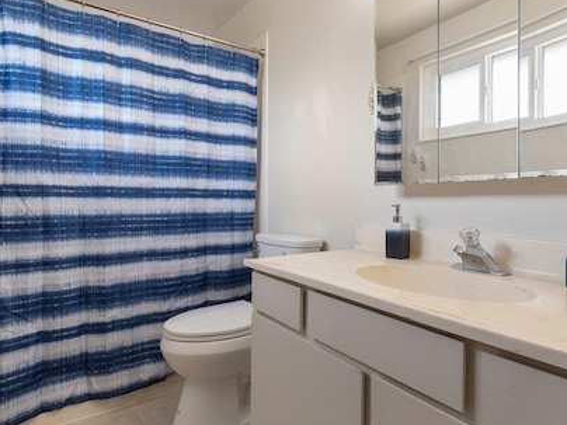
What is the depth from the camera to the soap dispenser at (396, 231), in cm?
125.1
